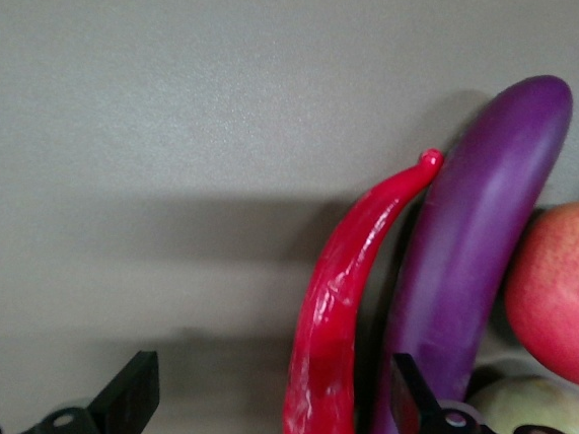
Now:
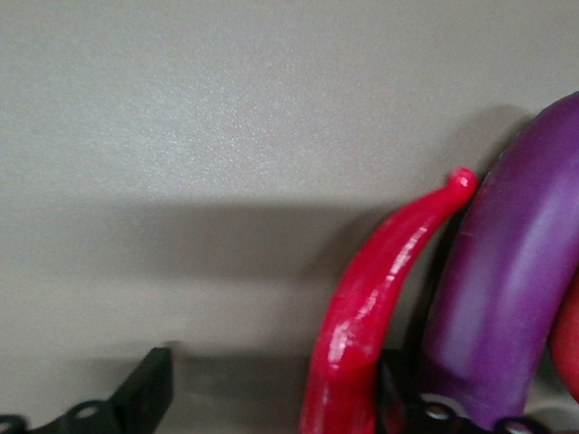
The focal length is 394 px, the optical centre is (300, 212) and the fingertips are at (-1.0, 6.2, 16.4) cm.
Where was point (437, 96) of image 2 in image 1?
[407, 83]
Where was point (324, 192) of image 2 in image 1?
[307, 169]
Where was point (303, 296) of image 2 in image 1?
[286, 272]
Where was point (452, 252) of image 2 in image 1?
[418, 221]
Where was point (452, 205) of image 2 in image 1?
[421, 181]
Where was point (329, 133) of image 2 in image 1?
[311, 116]
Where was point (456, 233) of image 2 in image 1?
[422, 204]
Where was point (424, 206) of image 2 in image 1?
[395, 182]
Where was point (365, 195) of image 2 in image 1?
[343, 171]
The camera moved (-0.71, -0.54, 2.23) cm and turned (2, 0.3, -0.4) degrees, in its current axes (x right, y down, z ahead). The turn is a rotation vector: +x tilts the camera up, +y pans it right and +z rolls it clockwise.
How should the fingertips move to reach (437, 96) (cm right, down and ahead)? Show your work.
Match in image 1: (407, 83)
Lens distortion: small
Corrected for the turn = (407, 83) rotated by (-2, -0.3, 0.4) degrees = (404, 99)
Disparity in x = 404 - 437 = -33 px
Pixels from centre = 404 - 300 = 104 px
Depth = (focal length * move right - pixels from centre * move ahead) / disparity = (394 * (-0.71) - 104 * 2.23) / (-33) = (-279.74 - 231.92) / (-33) = -511.66 / (-33) = 15.5 cm
Right of the camera = (x - centre x) * depth / focal length = (437 - 300) * 15.5 / 394 = 5.4 cm
Down from the camera = (y - centre y) * depth / focal length = (96 - 212) * 15.5 / 394 = -4.6 cm
Offset = (right, down, depth) - fingertips = (5.4, -4.6, 15.5) - (-1.0, 6.2, 16.4) = (6.4, -10.8, -0.9) cm
Is that point where the fingertips would close? no
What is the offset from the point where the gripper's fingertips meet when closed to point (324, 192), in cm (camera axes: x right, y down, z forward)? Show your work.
Match in image 1: (307, 169)
Lens distortion: small
Corrected for the turn = (307, 169) rotated by (-2, -0.3, 0.4) degrees = (305, 183)
Disparity in x = 305 - 324 = -19 px
Pixels from centre = 305 - 300 = 5 px
Depth = (focal length * move right - pixels from centre * move ahead) / disparity = (394 * (-0.71) - 5 * 2.23) / (-19) = (-279.74 - 11.15) / (-19) = -290.89 / (-19) = 15.3 cm
Right of the camera = (x - centre x) * depth / focal length = (324 - 300) * 15.3 / 394 = 0.9 cm
Down from the camera = (y - centre y) * depth / focal length = (192 - 212) * 15.3 / 394 = -0.8 cm
Offset = (right, down, depth) - fingertips = (0.9, -0.8, 15.3) - (-1.0, 6.2, 16.4) = (1.9, -7.0, -1.1) cm
Is that point where the fingertips would close? no
